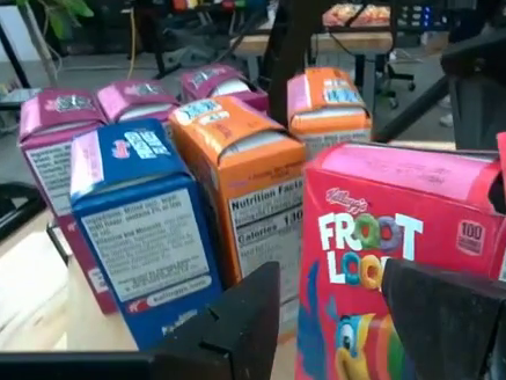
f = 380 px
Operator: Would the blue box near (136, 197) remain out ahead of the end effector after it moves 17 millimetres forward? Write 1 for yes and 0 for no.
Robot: 1
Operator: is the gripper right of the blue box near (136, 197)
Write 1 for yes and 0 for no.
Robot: 1
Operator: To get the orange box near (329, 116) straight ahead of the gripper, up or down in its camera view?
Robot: Up
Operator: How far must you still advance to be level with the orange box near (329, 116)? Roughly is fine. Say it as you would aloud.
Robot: Eighty-two millimetres
